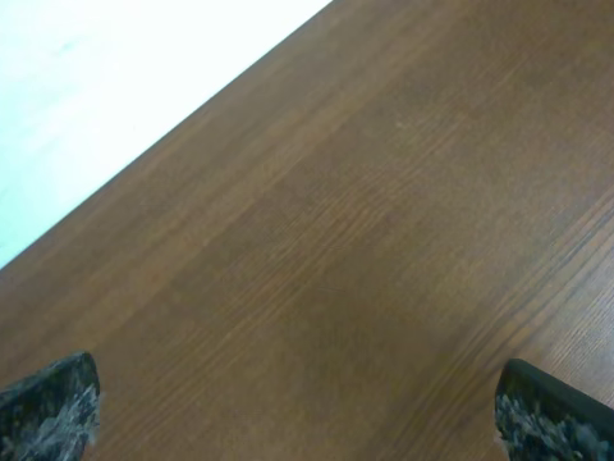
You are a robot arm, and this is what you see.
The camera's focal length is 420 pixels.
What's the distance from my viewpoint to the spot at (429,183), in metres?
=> 0.412
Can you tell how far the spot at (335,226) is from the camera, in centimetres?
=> 40.7
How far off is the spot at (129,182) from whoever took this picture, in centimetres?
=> 46.3
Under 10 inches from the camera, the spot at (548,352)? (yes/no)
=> No
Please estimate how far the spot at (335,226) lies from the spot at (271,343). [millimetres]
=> 126
